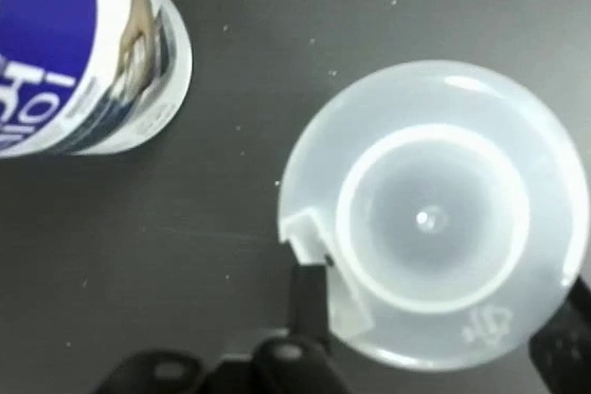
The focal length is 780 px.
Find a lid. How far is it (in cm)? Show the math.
Position in the image: (434, 184)
Opposite edges: (365, 78), (515, 348)
Size in pixels = sqrt((515 - 365)^2 + (348 - 78)^2) = 309 px
True size ≈ 7.0 cm
Depth = focal length * true size / size in pixels = 780 * 7.0 / 309 = 17.7 cm
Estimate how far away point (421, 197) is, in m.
0.177
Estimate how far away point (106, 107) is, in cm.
18.6
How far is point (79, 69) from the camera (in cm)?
15.6
